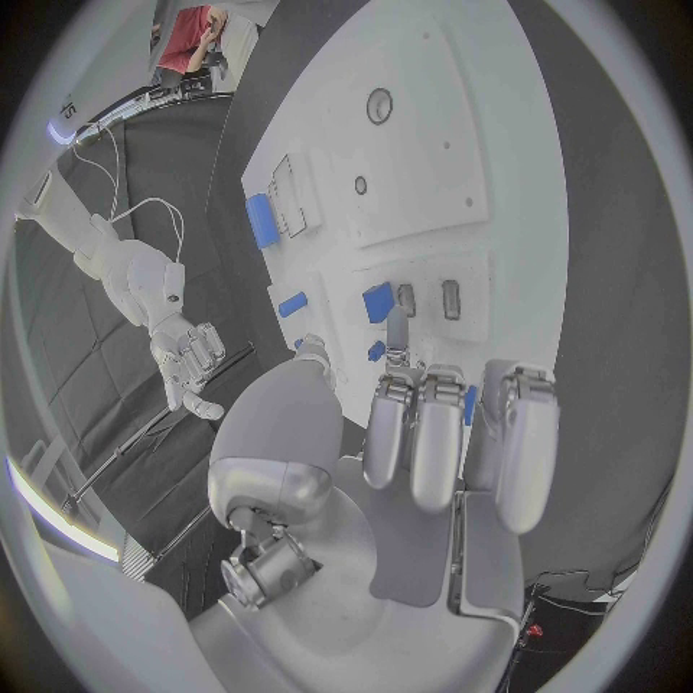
Operator: Where in the image can you see a short blue peg?
Robot: (380, 302)
Operator: Find the depth of the spot at pixel (253, 298).
Robot: 443 mm.
